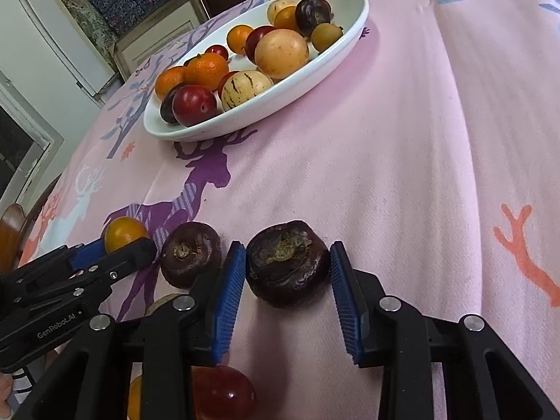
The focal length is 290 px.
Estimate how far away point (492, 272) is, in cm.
8.8
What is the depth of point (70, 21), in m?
1.026
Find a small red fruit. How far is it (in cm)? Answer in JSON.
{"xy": [194, 104], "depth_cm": 22.4}
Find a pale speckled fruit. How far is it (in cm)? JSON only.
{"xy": [241, 87], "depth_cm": 18.8}
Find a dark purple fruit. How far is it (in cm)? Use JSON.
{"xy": [287, 262], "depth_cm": 11.4}
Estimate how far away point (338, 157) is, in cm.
16.7
